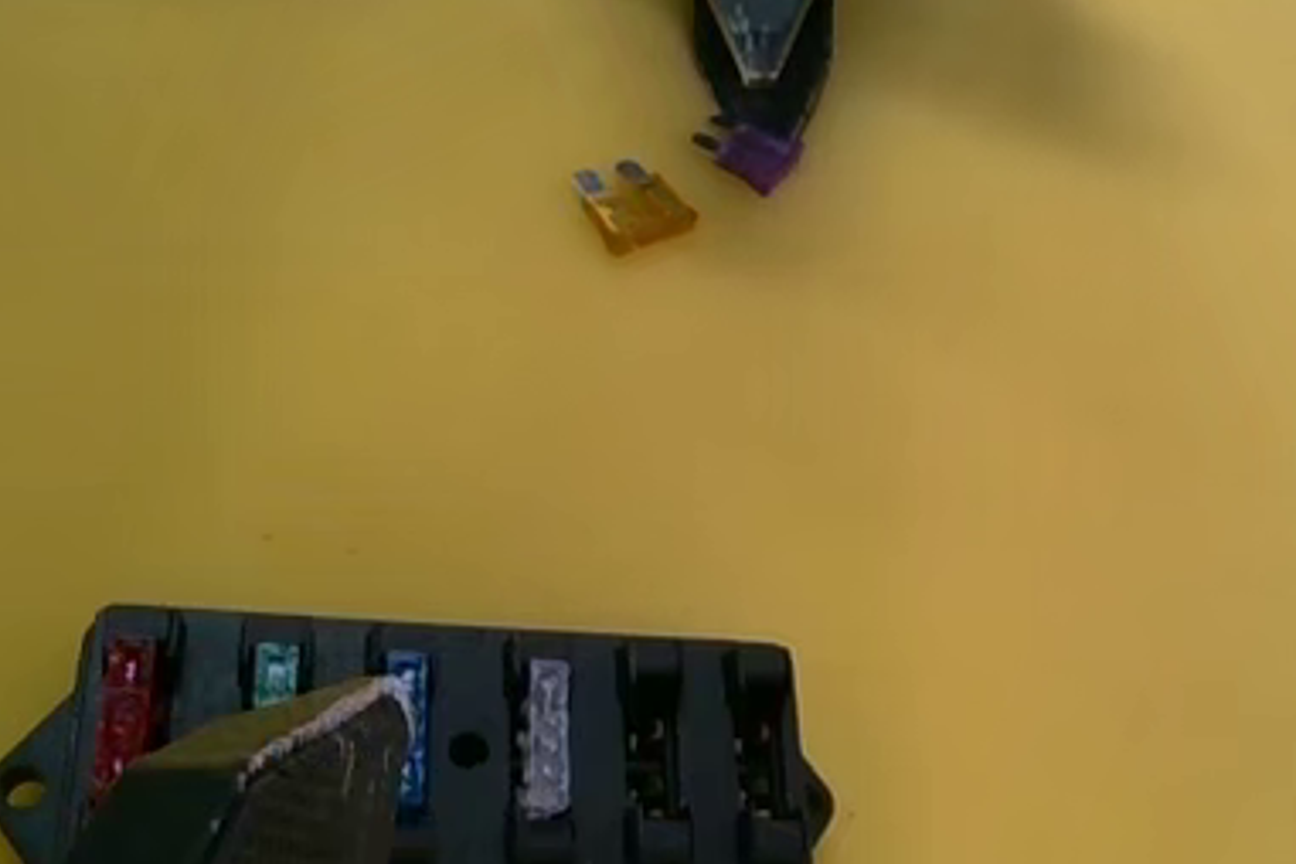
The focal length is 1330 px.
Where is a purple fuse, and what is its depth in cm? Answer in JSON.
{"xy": [753, 154], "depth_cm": 24.6}
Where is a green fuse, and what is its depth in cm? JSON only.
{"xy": [277, 671], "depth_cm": 15.5}
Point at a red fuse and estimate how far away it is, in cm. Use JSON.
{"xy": [130, 658], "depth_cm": 15.0}
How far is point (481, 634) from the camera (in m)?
0.17
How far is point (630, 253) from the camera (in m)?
0.23
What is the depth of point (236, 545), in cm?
18.7
